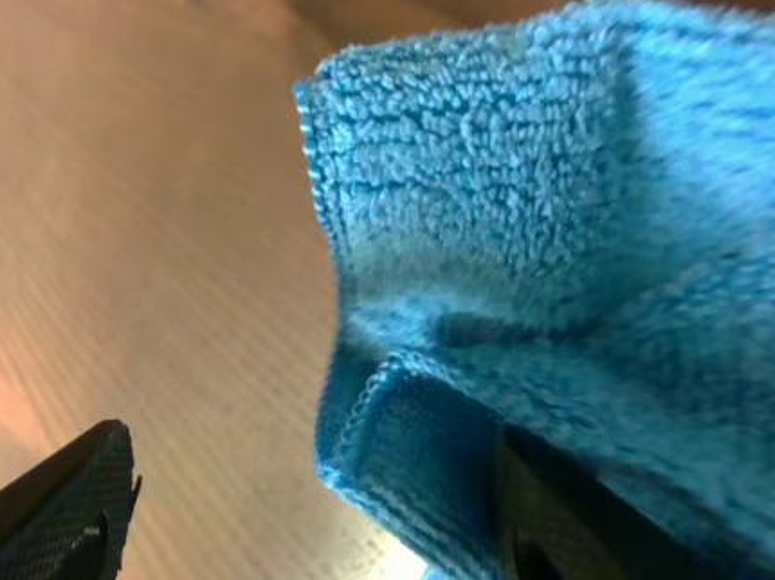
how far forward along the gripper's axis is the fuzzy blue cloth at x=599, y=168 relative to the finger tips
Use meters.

0.012 m in the pointing direction.

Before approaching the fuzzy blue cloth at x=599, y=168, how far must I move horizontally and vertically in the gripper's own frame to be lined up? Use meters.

To center the fuzzy blue cloth at x=599, y=168 on the tool axis, the gripper moves 0.043 m to the right and 0.047 m up.

